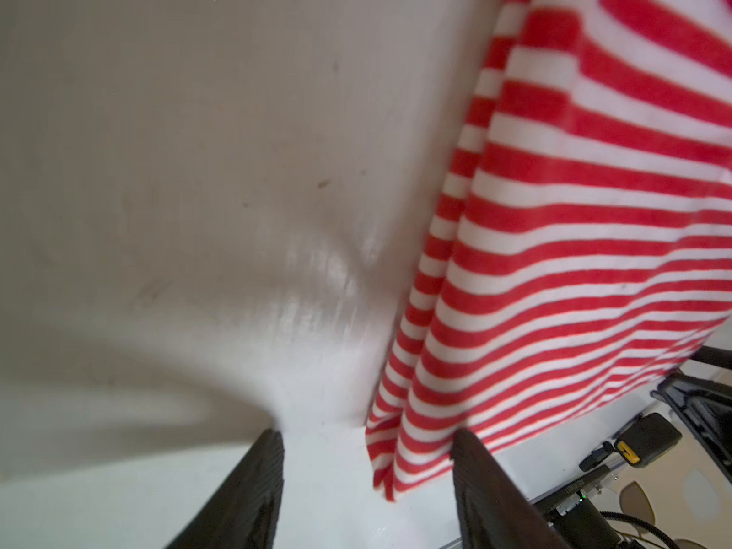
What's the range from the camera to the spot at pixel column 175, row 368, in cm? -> 7.2 cm
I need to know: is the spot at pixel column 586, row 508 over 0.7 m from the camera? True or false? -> false
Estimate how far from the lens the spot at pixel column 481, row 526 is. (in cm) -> 7.7 cm
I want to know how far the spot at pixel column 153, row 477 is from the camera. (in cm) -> 8.8 cm
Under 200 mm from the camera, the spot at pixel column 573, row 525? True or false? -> false
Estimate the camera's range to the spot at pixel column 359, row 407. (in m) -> 0.111 m
